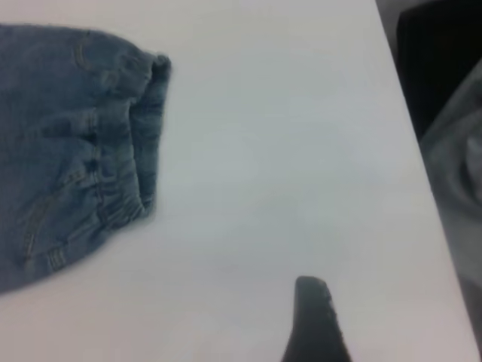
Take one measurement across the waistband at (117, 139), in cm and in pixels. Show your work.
True size ≈ 6.9 cm
Endpoints: (95, 137), (158, 145)
Size in pixels = √((158 - 95)² + (145 - 137)²) = 64 px
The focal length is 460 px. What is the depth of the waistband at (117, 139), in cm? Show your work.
Distance from the camera = focal length × true size / size in pixels = 460 × 6.9 / 64 = 49.6 cm
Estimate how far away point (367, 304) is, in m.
0.39
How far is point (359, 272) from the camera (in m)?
0.41
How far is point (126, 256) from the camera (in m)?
0.44
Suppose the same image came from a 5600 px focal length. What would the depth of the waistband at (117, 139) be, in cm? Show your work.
Distance from the camera = focal length × true size / size in pixels = 5600 × 6.9 / 64 = 603.8 cm
